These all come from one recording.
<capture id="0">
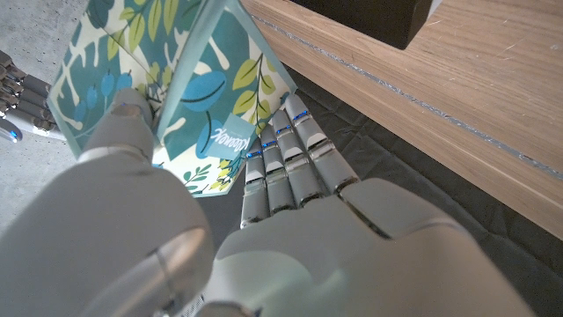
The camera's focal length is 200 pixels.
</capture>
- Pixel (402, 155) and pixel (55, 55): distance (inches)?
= 46.4
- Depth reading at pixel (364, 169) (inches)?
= 25.1
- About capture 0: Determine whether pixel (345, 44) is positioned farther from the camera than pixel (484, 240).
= no
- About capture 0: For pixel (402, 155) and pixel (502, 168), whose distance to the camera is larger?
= pixel (402, 155)
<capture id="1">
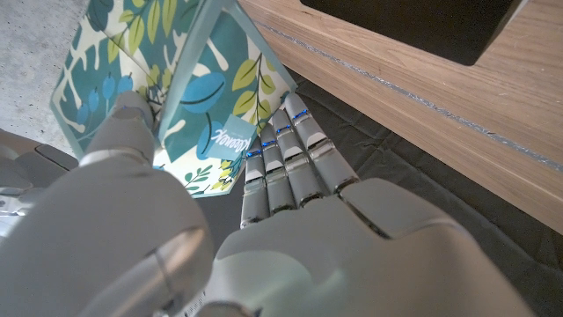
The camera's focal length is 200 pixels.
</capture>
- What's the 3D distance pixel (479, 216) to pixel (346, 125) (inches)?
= 16.2
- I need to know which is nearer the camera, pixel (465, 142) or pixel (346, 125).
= pixel (465, 142)
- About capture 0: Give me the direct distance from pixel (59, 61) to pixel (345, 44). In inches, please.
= 37.3
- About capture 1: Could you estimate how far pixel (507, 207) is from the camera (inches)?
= 18.4
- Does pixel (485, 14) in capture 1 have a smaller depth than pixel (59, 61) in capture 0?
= yes
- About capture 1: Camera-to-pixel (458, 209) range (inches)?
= 20.0
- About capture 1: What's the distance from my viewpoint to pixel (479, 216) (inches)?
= 19.2
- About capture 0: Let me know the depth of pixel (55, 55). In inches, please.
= 26.5
